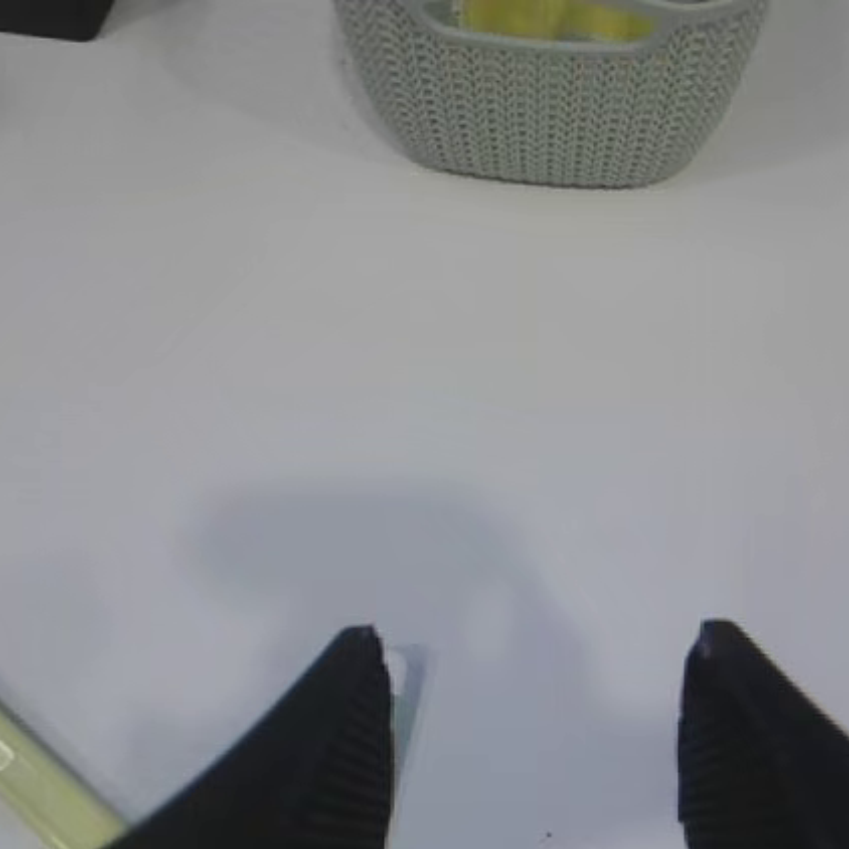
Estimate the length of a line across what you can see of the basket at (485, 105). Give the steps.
Real span: about 12.8 cm
Edges: (369, 93), (731, 93)
Apparent span = 731 - 369 = 362 px
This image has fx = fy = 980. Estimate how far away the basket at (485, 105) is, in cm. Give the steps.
Depth = focal length * real span / apparent span = 980 * 12.8 / 362 = 34.7 cm
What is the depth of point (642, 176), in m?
0.370
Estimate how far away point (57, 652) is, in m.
0.290
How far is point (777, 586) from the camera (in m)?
0.304
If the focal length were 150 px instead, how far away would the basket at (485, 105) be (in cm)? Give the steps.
Depth = focal length * real span / apparent span = 150 * 12.8 / 362 = 5.3 cm
